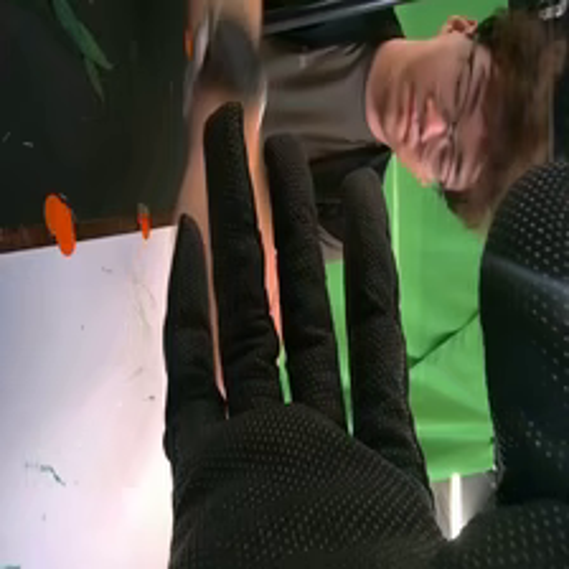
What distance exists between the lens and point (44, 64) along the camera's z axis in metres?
0.163

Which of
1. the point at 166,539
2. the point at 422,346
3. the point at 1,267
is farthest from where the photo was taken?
the point at 422,346

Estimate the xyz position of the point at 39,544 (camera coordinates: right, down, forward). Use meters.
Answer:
(-0.131, 0.078, 0.151)

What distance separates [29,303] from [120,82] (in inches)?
4.86

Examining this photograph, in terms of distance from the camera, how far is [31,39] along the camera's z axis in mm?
157

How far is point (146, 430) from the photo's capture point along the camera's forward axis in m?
0.244

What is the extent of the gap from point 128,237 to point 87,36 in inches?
3.26

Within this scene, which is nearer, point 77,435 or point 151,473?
point 77,435

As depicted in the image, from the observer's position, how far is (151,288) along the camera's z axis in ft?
0.854

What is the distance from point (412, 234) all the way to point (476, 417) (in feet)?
2.053

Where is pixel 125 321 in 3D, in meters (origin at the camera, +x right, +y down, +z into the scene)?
(-0.127, 0.017, 0.225)

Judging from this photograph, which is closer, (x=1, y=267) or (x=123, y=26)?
(x=1, y=267)

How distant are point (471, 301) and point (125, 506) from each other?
150.9 centimetres

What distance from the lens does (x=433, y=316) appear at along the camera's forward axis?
4.588 ft

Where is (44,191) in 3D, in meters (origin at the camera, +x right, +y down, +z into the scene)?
(-0.137, -0.029, 0.161)

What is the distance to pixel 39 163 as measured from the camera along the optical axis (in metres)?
0.158

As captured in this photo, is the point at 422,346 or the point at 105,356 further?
the point at 422,346

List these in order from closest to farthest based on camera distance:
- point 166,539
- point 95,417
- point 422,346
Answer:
1. point 95,417
2. point 166,539
3. point 422,346

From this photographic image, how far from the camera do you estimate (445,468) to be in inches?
58.69

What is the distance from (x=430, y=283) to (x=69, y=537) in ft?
4.793

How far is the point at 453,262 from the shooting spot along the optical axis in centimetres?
134.1

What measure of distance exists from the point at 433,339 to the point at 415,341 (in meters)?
0.084

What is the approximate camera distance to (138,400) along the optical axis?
0.774 feet
